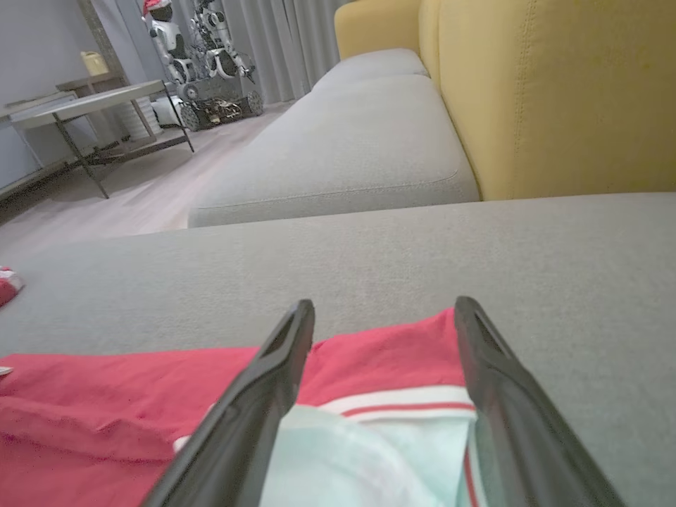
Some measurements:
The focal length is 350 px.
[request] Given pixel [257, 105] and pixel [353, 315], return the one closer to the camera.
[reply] Pixel [353, 315]
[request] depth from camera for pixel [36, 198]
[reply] 8 ft
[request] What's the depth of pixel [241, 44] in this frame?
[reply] 12 ft
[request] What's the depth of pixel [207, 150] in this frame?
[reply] 8 ft
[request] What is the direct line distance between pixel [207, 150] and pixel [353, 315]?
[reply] 8 ft
